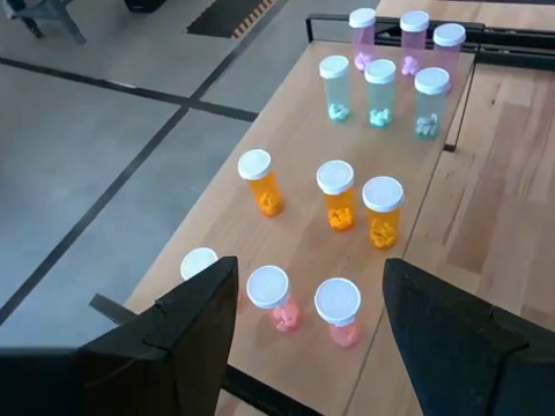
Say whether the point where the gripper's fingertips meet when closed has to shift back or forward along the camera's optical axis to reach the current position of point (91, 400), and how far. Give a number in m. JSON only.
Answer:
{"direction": "back", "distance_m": 0.073}

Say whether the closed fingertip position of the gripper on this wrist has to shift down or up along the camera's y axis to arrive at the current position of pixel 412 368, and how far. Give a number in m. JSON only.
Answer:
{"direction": "down", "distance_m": 0.019}

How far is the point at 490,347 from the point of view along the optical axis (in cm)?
6.2

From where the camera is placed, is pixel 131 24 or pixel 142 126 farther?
pixel 131 24

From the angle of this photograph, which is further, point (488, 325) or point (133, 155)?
point (133, 155)

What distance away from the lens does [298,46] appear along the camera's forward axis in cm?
232.5

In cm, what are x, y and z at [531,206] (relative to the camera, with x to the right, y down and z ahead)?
(30.8, -0.2, 44.6)

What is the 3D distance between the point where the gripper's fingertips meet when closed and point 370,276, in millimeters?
187

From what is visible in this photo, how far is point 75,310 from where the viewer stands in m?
1.56

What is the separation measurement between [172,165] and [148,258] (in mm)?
540

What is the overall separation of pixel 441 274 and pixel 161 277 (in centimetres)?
30.4

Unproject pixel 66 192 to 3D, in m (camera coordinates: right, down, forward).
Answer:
(-1.130, -0.083, 2.013)

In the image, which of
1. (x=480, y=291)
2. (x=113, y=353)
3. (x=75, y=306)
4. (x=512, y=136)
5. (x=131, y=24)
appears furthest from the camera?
(x=131, y=24)

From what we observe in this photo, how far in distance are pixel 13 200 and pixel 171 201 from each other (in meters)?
0.99

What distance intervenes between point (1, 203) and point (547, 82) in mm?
2470

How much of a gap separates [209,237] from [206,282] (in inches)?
10.09

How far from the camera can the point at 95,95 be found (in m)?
2.53

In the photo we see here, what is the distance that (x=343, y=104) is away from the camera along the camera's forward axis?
38.3 centimetres

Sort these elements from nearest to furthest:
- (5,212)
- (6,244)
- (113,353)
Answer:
1. (113,353)
2. (6,244)
3. (5,212)

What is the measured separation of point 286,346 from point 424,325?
7.89 inches

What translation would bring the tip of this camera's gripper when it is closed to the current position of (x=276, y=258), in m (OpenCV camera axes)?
(-0.012, 0.022, 0.201)

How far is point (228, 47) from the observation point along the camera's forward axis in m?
2.51

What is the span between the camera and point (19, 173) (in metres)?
2.20

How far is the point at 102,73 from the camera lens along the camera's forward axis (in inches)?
105.99

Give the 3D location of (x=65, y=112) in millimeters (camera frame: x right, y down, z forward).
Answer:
(-1405, -632, 2488)

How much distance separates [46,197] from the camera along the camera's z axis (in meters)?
2.03

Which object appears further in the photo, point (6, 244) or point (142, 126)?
point (142, 126)
